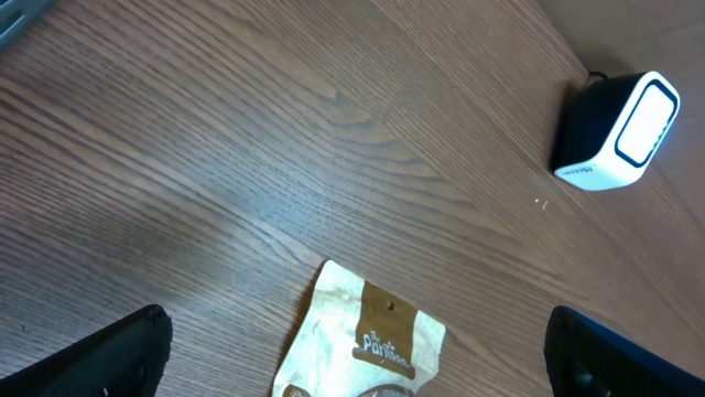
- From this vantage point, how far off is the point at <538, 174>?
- 42.1 cm.
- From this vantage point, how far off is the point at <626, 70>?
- 44.2 cm.
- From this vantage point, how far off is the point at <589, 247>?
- 47.7 cm.
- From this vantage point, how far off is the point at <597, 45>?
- 43.2 cm.
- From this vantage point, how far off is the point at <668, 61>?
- 40.9 cm.
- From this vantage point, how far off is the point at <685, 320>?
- 62.3 cm.
